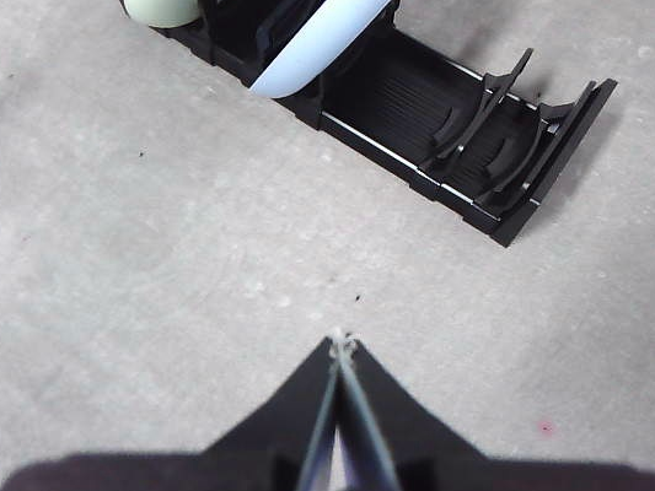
Question: Can you tell me whether the spot at (541, 74) or the spot at (102, 375) is closer to the camera?
Answer: the spot at (102, 375)

Question: dist the spot at (318, 231) to the spot at (377, 226)?
Answer: 47 millimeters

Question: The spot at (377, 226) is how far from the camera?
Answer: 437 millimeters

Question: What's the distance from my viewpoint to the spot at (318, 231)?
Answer: 436 millimeters

Question: What is the depth value of the spot at (134, 204)?
Answer: 446 millimeters

Question: Depth estimate for the spot at (175, 235), please.
Answer: 437 millimeters

